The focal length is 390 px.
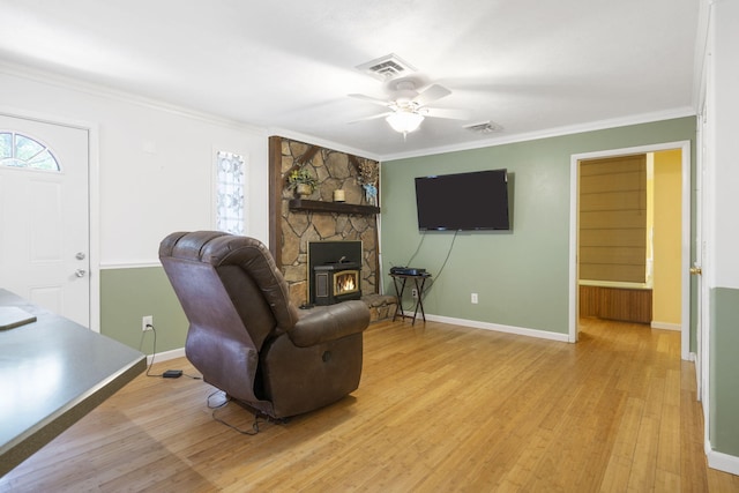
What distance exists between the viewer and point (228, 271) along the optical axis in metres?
2.05

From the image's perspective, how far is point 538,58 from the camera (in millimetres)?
2729

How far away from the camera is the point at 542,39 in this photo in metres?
2.47

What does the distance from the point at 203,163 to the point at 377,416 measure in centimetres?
298

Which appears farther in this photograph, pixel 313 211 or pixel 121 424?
pixel 313 211

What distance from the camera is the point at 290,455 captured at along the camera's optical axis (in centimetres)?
210

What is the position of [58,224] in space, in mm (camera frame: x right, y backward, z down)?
(-2450, -3096, -173)

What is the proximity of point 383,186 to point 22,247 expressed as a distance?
4.31 m

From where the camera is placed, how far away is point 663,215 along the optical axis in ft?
16.3

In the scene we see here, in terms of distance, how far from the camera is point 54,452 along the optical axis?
2113 mm

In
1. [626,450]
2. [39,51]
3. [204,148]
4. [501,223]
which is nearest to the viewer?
[626,450]

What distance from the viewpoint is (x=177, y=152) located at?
378 cm

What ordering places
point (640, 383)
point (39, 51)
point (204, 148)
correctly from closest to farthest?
point (39, 51) < point (640, 383) < point (204, 148)

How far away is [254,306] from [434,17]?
1.91m

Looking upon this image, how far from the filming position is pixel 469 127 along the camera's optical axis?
14.4 feet

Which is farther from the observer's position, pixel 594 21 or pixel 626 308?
pixel 626 308

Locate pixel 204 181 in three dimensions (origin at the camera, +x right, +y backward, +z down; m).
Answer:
(-1.67, -4.00, -0.66)

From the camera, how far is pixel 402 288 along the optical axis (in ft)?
18.5

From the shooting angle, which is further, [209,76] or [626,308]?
[626,308]

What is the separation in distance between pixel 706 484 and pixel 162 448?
2.75m

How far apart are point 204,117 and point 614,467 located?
14.0ft

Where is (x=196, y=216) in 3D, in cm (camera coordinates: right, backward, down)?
(-172, -393, -30)

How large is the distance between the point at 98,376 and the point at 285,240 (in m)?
3.88
